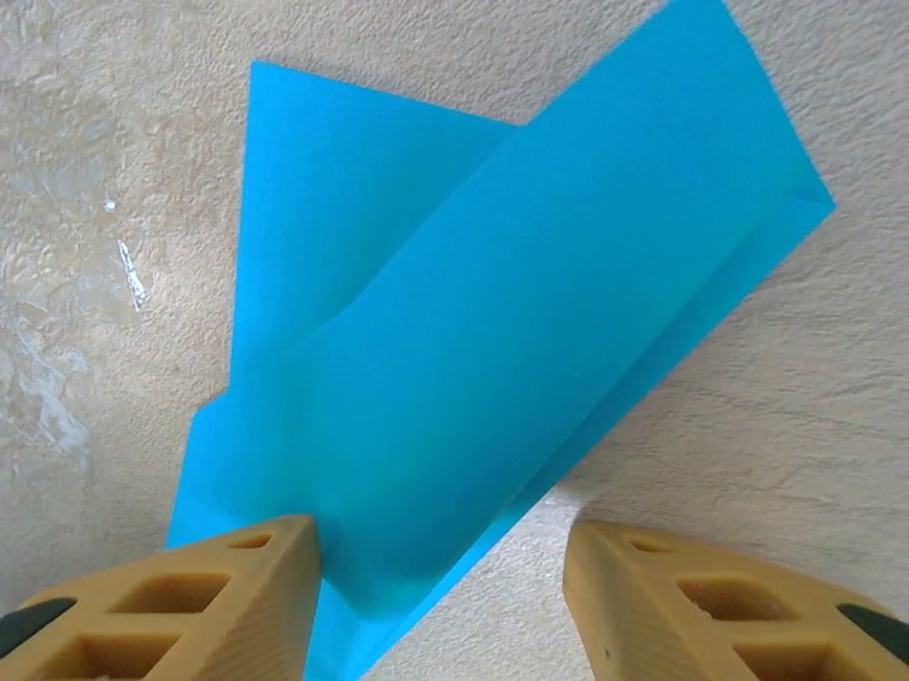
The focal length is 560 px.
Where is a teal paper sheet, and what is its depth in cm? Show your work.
Pixel: (469, 290)
Endpoints: (251, 79), (602, 433)
Size in the image = sqrt((602 - 251)^2 + (433 - 79)^2) = 499 px
Physical size: about 7.0 cm
Depth = focal length * physical size / size in the image = 560 * 7.0 / 499 = 7.9 cm
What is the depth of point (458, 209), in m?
0.073
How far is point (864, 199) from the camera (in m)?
0.062
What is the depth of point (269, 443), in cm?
9.4
